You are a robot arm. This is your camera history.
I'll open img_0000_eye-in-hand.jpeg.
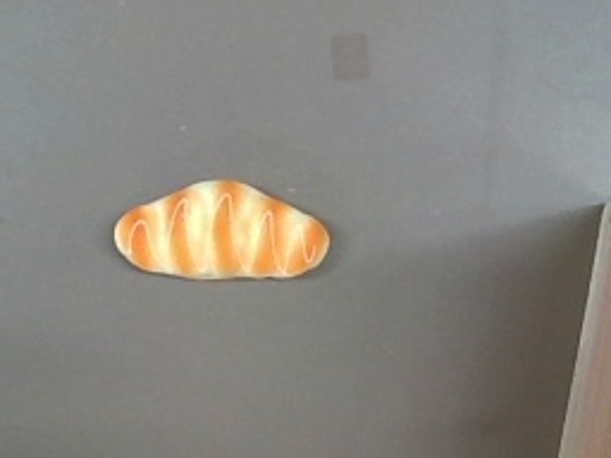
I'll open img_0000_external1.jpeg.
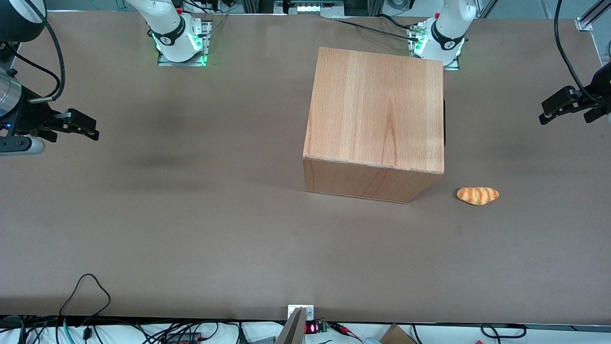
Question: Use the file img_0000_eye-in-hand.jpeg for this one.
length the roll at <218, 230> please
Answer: 5.3 in

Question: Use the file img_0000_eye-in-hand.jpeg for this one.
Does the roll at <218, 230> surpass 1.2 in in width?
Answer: yes

